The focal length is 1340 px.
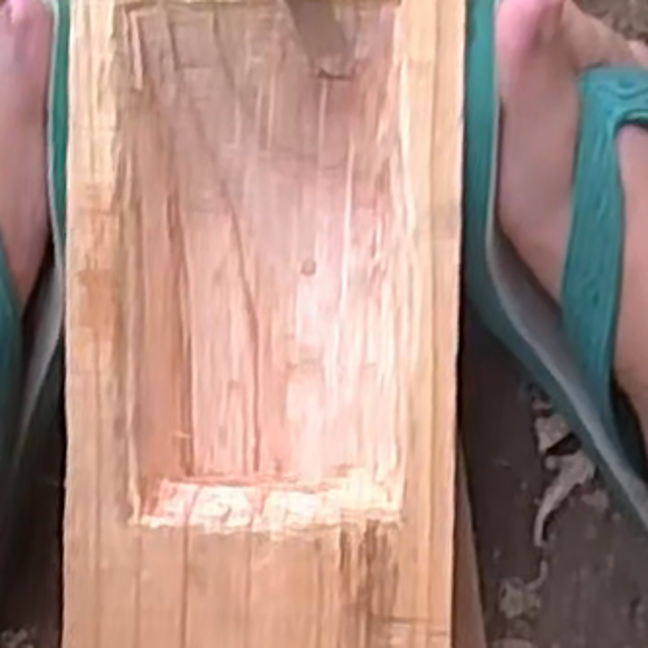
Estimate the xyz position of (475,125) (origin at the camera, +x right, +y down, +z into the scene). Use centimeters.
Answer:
(4.5, -5.9, 40.9)

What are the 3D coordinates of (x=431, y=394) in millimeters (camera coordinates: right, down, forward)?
(32, 21, 402)

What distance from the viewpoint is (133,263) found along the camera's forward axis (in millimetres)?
409

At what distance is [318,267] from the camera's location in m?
0.44

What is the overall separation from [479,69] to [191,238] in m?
0.11

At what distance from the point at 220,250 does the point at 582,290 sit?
116 mm

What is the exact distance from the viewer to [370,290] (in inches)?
17.23

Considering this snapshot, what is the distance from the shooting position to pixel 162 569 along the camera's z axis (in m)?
0.40

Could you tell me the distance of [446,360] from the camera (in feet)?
1.32

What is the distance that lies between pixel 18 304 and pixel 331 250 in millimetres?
106

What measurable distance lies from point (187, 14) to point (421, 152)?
0.08 meters

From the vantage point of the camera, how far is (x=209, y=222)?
439mm

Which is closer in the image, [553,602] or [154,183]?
[154,183]

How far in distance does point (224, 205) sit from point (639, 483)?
180 mm

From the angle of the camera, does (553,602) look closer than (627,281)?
No

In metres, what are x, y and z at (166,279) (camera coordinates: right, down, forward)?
(-0.050, -0.014, 0.428)

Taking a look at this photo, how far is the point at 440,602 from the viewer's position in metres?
0.40

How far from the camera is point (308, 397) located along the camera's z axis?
17.31 inches

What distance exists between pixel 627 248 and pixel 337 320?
0.308 feet

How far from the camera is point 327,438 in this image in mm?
439
